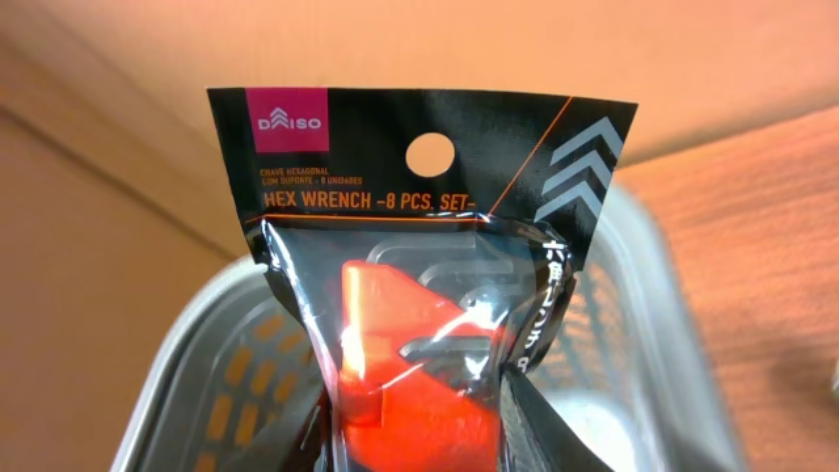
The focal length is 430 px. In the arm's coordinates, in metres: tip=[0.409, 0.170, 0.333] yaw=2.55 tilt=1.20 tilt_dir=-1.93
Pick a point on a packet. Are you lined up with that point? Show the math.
Packet: pixel (435, 329)
Where the gripper would land if lowered straight down: (416, 387)
Error right in the image ≈ 0.011 m
Error up in the image ≈ 0.006 m
Image right, in the arm's axes = (cos(yaw), sin(yaw)) = (cos(2.55), sin(2.55)) = (-0.830, 0.558)
Image up, in the arm's axes = (-sin(yaw), cos(yaw)) = (-0.558, -0.830)
Move = error right * image right + error up * image up = 0.011 * (-0.830, 0.558) + 0.006 * (-0.558, -0.830) = (-0.012, 0.001) m
New position = tip + move = (0.409, 0.170) + (-0.012, 0.001) = (0.397, 0.171) m
Distance to move = sqrt((-0.012)^2 + 0.001^2) = 0.012 m
Lined up (within 0.02 m)? 0.012 < 0.02, so yes
